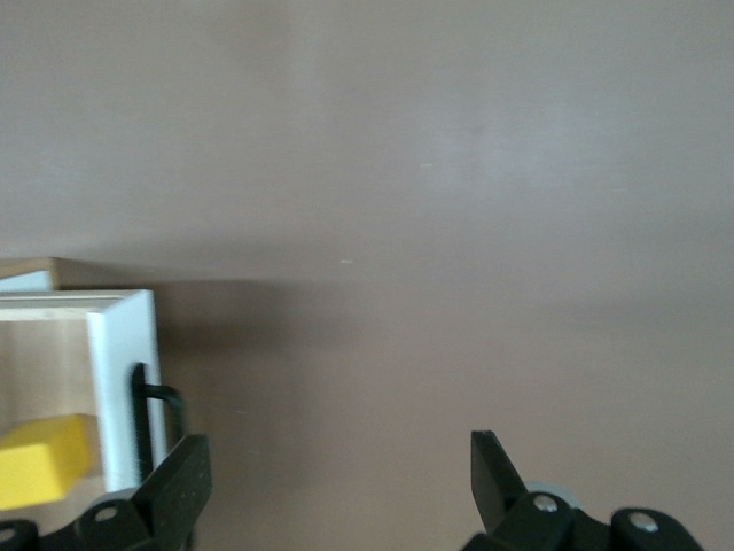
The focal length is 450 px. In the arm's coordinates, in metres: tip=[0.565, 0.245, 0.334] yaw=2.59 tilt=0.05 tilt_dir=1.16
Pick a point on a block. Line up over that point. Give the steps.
Block: pixel (44, 454)
Going straight down, the gripper lands at: (355, 280)
Error right in the image ≈ -0.255 m
Error up in the image ≈ -0.114 m
Image right, in the arm's axes = (cos(yaw), sin(yaw)) = (cos(2.59), sin(2.59)) = (-0.852, 0.524)
Image up, in the arm's axes = (-sin(yaw), cos(yaw)) = (-0.524, -0.852)
Move = error right × image right + error up × image up = -0.255 × (-0.852, 0.524) + (-0.114) × (-0.524, -0.852) = (0.277, -0.036) m
Goal = tip + move = (0.565, 0.245) + (0.277, -0.036) = (0.842, 0.209) m
Length of the move = √(0.277² + (-0.036)²) = 0.279 m
Lined up before moving (within 0.02 m)? 0.279 ≥ 0.02, so no
